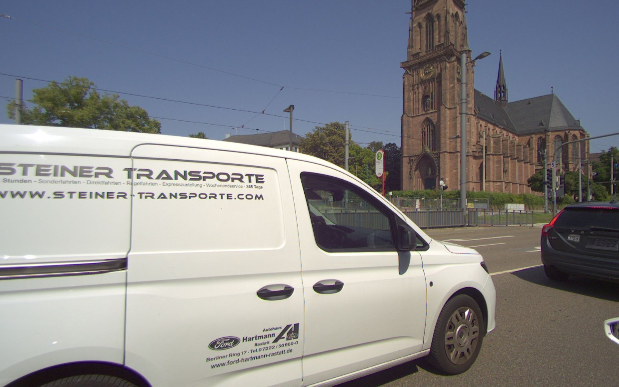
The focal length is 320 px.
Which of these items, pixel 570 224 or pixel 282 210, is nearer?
pixel 282 210

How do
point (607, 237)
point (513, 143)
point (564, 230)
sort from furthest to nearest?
point (513, 143), point (564, 230), point (607, 237)

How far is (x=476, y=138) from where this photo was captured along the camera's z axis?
73216mm

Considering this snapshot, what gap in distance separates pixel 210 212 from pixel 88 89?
813 mm

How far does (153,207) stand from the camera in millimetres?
1643

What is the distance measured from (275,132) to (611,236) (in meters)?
5.61

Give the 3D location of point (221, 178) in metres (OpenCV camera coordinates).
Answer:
(-0.51, -0.10, 1.82)

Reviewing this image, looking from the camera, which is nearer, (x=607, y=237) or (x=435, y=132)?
(x=607, y=237)

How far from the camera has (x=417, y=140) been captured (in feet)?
239

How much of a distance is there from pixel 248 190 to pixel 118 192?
25.8 inches

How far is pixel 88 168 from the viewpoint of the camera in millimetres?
1510

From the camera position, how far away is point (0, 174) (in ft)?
4.52

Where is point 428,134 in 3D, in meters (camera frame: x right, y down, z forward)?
(25.97, -13.05, 70.81)

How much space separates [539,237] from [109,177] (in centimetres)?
658

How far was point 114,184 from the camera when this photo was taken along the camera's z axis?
1.55 metres

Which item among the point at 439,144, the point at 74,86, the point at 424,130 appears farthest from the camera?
the point at 424,130

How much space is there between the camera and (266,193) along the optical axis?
1990mm

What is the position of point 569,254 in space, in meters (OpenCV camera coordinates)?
(4.28, 0.94, 5.27)

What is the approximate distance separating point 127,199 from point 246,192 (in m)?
0.62

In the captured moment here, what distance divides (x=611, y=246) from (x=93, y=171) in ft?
21.3

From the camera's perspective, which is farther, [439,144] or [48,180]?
[439,144]

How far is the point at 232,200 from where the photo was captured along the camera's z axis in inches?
69.9

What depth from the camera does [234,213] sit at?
173 centimetres
